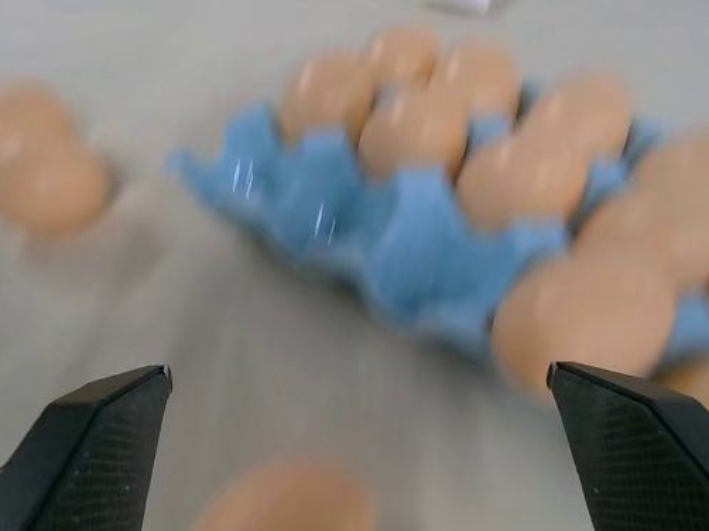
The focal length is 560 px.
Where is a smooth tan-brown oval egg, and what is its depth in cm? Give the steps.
Position in the image: (598, 309)
Opposite edges: (491, 347), (674, 297)
Apparent size = √((674 - 491)² + (347 - 297)²) = 190 px
Physical size ≈ 5.1 cm
Distance from the camera = focal length · physical size / apparent size = 560 · 5.1 / 190 = 15.0 cm
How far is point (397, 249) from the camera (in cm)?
19.3
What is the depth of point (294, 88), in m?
0.24
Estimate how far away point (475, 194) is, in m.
0.20
